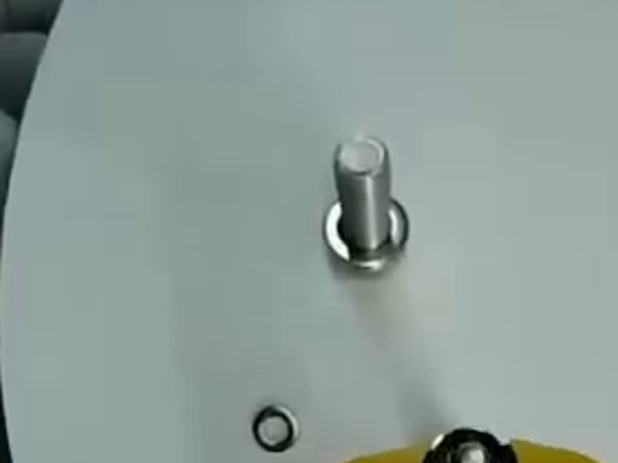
The estimated depth of the washer at x=469, y=459 from the camera is 11 centimetres.
The spot at x=515, y=175 lies at roughly 22 centimetres from the camera.
The depth of the threaded stud at x=365, y=201 is 17 centimetres.
Straight-line distance, the washer at x=469, y=459 to the threaded stud at x=365, y=201: 9 centimetres.
The straight-line distance between the spot at x=120, y=69 and the spot at x=515, y=175 is 27 centimetres.
Of the spot at x=120, y=69 and the spot at x=506, y=93, the more distant from the viewpoint is the spot at x=120, y=69.
